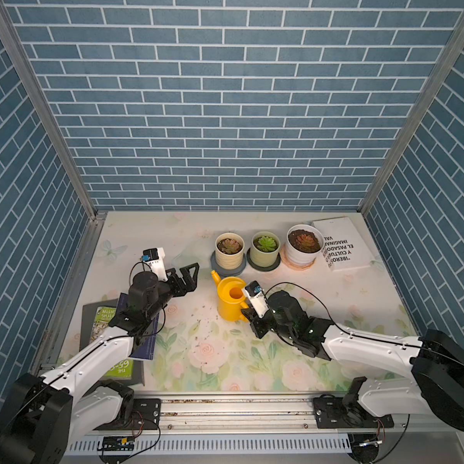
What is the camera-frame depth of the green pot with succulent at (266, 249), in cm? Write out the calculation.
Real size ~ 13.5 cm
Edge pixels: (266, 231), (266, 267)
Apparent size = 267 - 231 = 36 px
Focal length ~ 280 px
Depth = focal length * real size / apparent size = 280 * 13.5 / 36 = 105.0 cm
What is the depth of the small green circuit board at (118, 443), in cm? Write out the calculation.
Real size ~ 8.0 cm
Edge pixels: (103, 443), (134, 443)
Apparent size = 134 - 103 = 31 px
Depth = focal length * real size / apparent size = 280 * 8.0 / 31 = 72.3 cm
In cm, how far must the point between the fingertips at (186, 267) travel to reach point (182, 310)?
19.3
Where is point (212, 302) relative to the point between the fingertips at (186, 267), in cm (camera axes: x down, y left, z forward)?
13.1, -7.5, 12.5
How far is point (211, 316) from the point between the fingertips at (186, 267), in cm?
21.1
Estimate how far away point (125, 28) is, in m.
0.753
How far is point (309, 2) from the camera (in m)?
0.716
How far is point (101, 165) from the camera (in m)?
1.092
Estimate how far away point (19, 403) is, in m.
0.415
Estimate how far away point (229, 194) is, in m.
1.189
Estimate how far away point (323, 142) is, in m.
1.012
